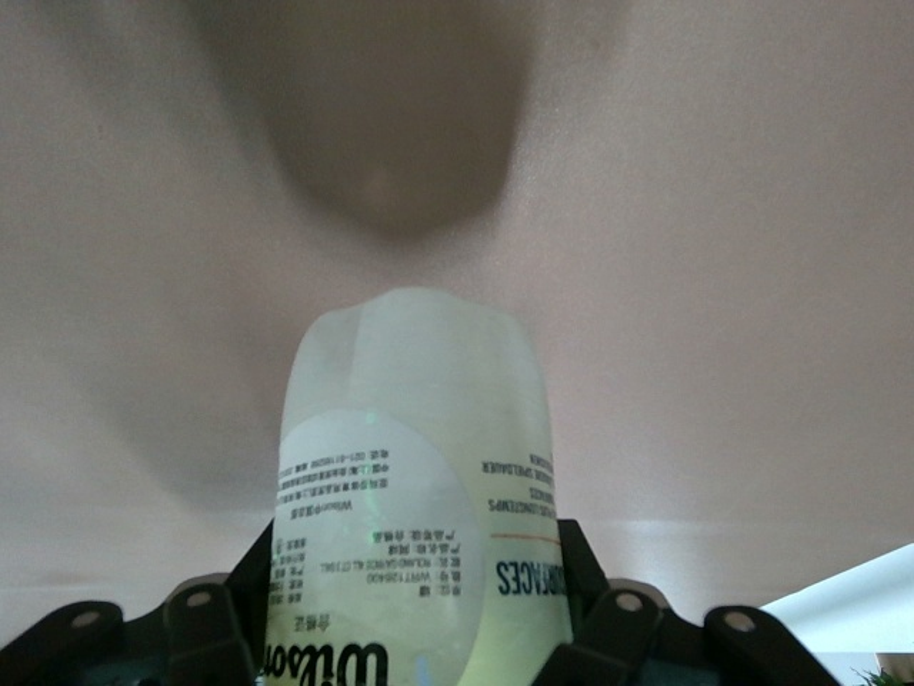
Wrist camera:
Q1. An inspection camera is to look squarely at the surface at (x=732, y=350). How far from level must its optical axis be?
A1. 90 degrees

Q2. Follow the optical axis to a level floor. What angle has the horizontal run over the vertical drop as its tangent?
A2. 53 degrees

